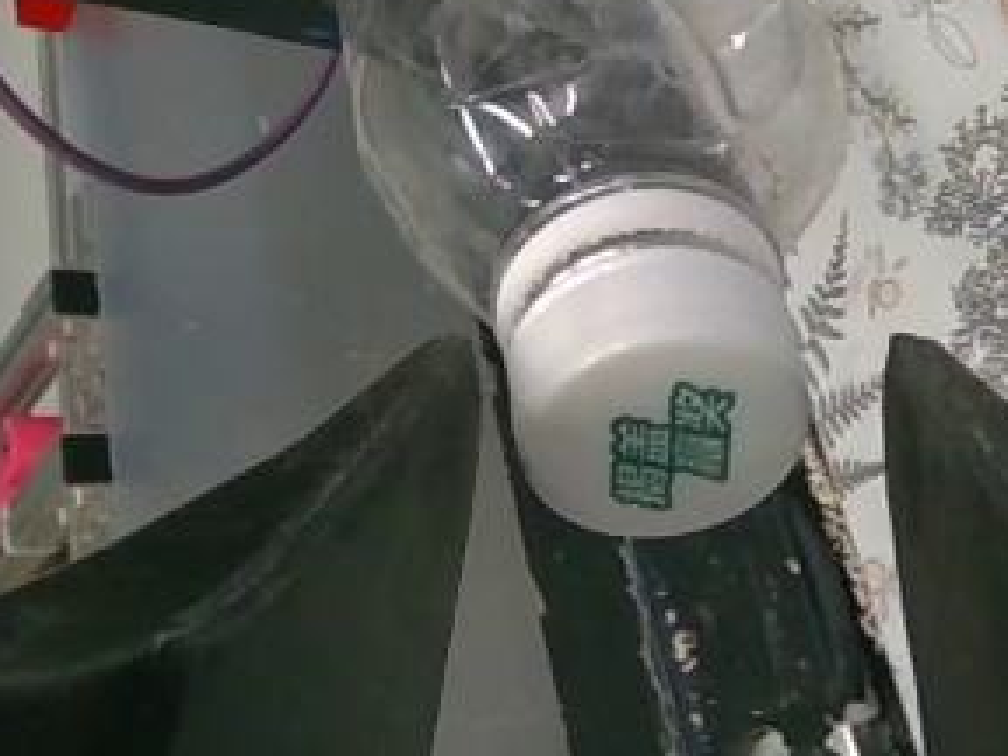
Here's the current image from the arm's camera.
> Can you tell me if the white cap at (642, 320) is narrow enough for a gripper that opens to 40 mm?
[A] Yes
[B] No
[A] Yes
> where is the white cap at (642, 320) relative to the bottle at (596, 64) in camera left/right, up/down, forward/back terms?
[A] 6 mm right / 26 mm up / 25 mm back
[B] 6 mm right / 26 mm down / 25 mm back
[B] 6 mm right / 26 mm down / 25 mm back
